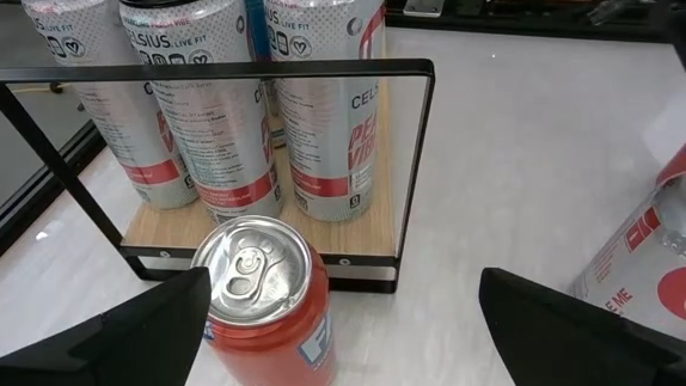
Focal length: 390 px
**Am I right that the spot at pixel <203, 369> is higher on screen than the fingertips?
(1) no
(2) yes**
(1) no

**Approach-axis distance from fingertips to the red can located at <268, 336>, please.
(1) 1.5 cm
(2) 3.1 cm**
(2) 3.1 cm

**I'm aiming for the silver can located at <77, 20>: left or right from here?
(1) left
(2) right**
(1) left

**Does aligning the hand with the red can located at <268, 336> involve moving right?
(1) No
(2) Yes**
(1) No

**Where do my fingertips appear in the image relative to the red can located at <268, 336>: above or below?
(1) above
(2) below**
(1) above

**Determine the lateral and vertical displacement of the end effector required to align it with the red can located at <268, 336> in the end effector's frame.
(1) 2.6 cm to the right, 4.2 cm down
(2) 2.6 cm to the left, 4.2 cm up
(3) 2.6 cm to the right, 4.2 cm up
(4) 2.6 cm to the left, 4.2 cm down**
(4) 2.6 cm to the left, 4.2 cm down

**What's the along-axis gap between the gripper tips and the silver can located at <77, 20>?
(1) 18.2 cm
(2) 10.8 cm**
(2) 10.8 cm

